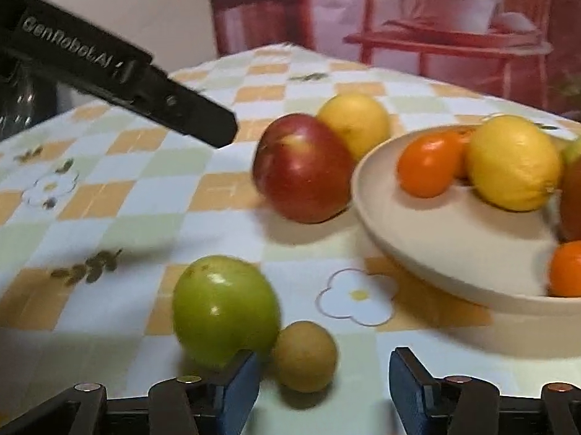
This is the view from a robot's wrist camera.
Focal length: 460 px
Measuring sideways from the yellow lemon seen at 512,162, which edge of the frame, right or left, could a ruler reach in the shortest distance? Right.
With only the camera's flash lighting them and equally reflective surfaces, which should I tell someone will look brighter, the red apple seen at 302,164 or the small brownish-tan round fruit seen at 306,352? The small brownish-tan round fruit.
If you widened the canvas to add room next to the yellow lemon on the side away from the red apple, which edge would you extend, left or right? Right.
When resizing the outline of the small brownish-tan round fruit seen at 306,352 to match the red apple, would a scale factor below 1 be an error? Yes.
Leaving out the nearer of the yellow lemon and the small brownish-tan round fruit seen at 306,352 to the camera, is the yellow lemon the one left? Yes.
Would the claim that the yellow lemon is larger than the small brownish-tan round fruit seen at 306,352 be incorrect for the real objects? No.
